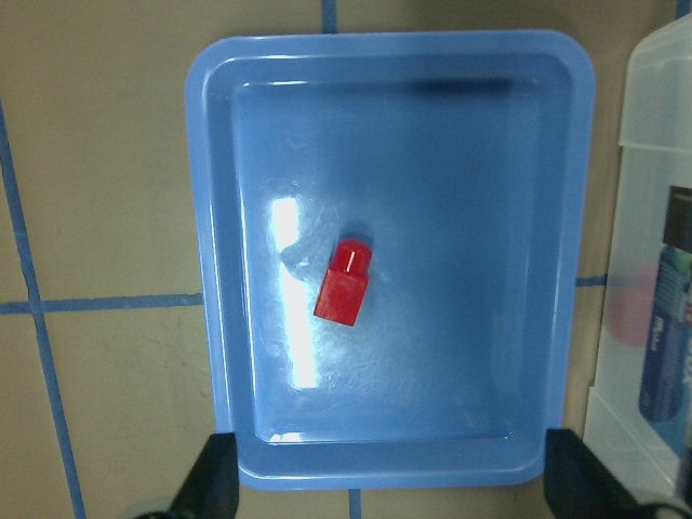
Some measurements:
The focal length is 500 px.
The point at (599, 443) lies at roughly 39 cm from the camera.
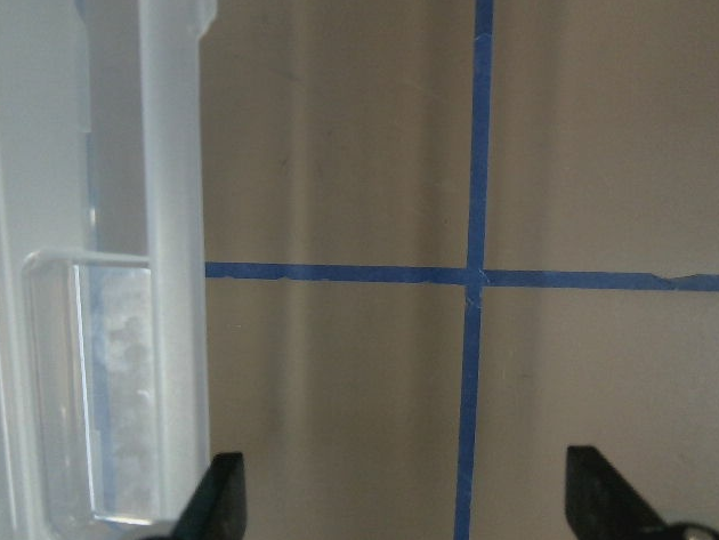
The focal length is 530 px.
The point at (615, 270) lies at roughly 31 cm from the camera.
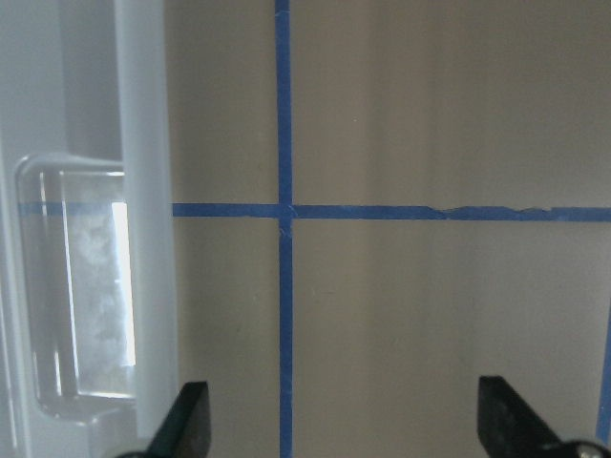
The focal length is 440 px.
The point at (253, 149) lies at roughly 32 cm from the camera.
